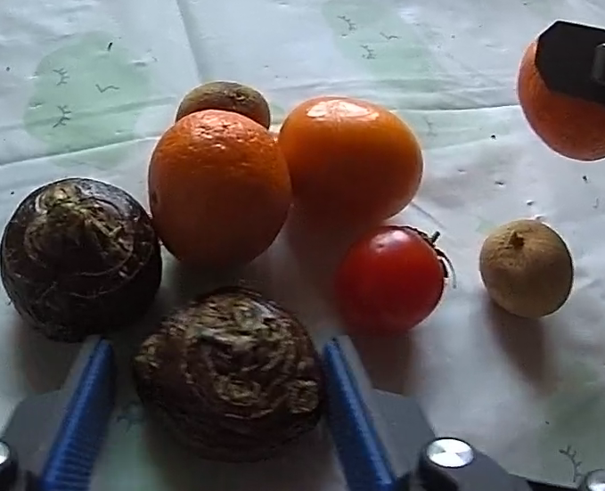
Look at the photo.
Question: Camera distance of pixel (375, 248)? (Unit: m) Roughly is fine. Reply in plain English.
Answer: Looking through the camera, pixel (375, 248) is about 0.13 m away.

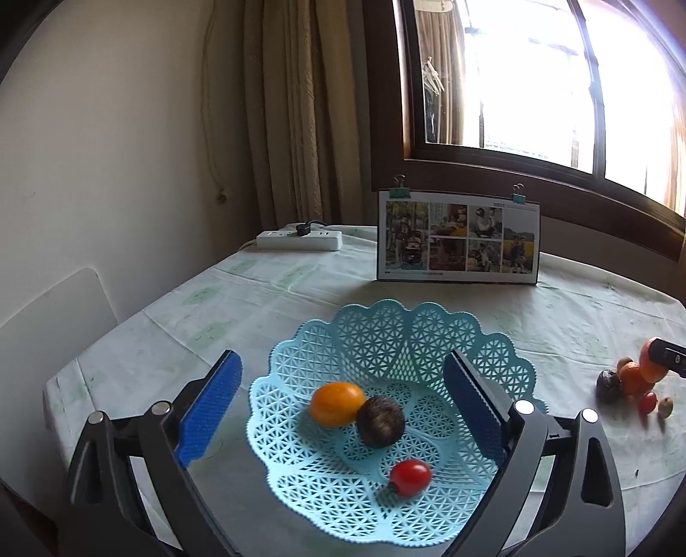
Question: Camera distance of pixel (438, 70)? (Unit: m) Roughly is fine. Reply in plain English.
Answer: Looking through the camera, pixel (438, 70) is about 0.72 m away.

